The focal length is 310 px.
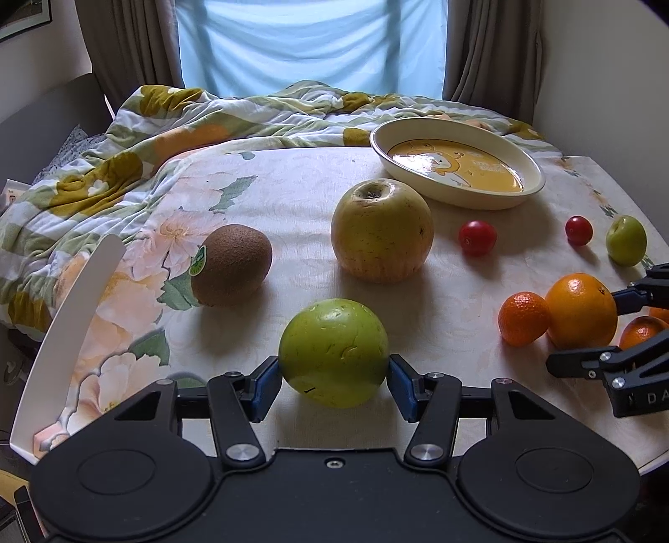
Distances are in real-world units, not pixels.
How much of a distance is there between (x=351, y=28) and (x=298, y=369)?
153.3 cm

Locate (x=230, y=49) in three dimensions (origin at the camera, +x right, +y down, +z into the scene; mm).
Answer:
(-499, -1153, 1087)

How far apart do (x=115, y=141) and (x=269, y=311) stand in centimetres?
100.9

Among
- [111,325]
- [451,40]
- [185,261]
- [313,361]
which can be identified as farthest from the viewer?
[451,40]

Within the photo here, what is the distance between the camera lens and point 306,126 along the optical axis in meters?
0.772

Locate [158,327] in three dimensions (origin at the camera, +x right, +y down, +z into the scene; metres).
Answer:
(-0.122, 0.024, 0.190)

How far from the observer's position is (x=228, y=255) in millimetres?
182

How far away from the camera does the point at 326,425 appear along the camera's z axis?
0.149 m

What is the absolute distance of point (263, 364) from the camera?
12.9 centimetres

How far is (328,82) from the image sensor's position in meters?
1.241

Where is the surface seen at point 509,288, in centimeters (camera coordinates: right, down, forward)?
(12.8, -0.2, 20.4)

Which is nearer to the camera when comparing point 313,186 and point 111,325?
point 111,325

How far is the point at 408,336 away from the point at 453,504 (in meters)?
0.141

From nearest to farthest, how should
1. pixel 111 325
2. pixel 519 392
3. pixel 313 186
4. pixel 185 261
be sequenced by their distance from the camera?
1. pixel 519 392
2. pixel 111 325
3. pixel 185 261
4. pixel 313 186

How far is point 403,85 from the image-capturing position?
1.251 metres

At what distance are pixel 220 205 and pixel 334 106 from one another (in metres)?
0.890

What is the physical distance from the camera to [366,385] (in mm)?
127

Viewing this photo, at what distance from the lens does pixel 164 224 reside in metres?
0.265

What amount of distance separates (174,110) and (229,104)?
0.707 feet

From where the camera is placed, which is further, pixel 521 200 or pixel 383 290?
pixel 521 200

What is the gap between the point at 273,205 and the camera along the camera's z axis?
27.5 cm

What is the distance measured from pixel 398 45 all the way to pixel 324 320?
1.543 metres

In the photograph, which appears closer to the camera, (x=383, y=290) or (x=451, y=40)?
(x=383, y=290)
